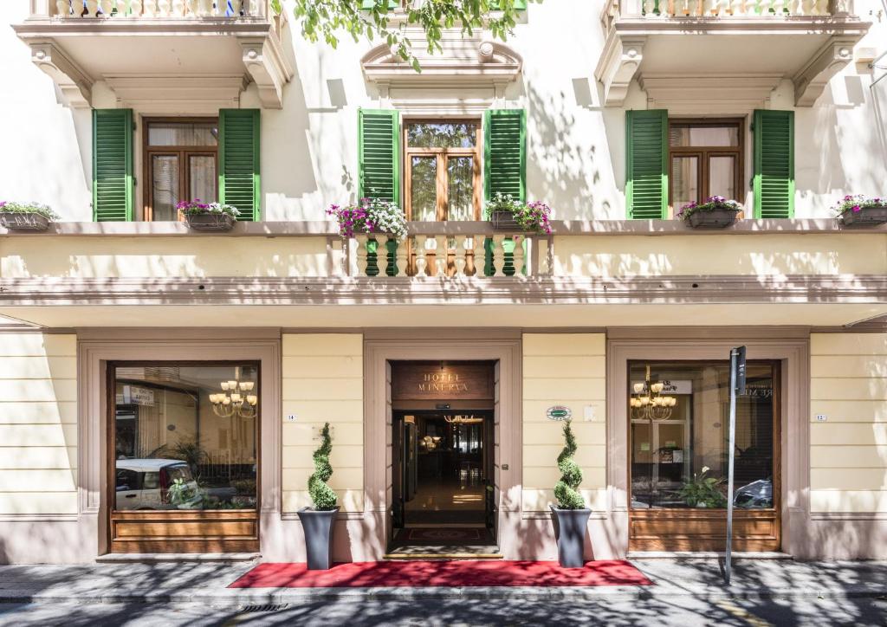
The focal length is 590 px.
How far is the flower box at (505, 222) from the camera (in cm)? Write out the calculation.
Edges: (489, 221), (517, 221)
Actual span ≈ 34.1 cm
Span in the image = 517 - 489 = 28 px
Distance from the camera = focal length · actual span / span in the image = 590 · 34.1 / 28 = 718.5 cm
